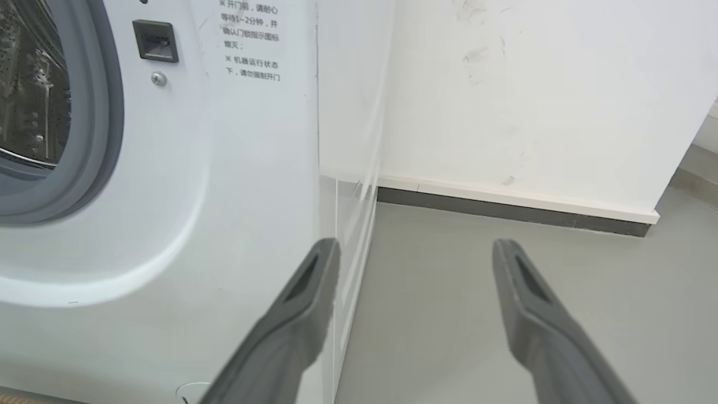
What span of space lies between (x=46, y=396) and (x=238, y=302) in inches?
16.00

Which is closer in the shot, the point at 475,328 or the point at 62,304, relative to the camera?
the point at 62,304

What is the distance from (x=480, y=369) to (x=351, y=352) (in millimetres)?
212

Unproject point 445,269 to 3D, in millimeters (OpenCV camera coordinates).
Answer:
(181, 140, 788)

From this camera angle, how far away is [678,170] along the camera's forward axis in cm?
110.5

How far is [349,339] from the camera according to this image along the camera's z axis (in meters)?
0.647

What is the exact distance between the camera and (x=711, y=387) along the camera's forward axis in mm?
548

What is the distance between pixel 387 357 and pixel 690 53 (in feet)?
2.627

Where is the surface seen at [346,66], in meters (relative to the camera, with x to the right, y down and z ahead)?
(-0.009, -0.104, 0.309)

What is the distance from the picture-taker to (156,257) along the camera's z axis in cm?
34.2

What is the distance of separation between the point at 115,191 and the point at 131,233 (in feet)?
0.132

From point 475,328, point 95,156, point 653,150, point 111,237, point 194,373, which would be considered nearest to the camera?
point 95,156

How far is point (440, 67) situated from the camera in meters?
0.792

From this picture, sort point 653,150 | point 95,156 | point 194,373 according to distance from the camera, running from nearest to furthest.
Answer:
point 95,156 → point 194,373 → point 653,150

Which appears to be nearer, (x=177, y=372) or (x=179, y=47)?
(x=179, y=47)

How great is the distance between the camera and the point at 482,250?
83.6cm

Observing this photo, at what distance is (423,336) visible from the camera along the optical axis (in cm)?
64.7

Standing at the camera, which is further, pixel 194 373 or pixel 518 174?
pixel 518 174

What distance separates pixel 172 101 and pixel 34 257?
9.56 inches

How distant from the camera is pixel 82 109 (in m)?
0.283

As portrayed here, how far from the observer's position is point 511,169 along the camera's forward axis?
0.871 metres

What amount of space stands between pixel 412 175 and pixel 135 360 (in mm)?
668

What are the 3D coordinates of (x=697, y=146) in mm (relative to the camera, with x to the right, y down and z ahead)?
(1186, -204, 1220)
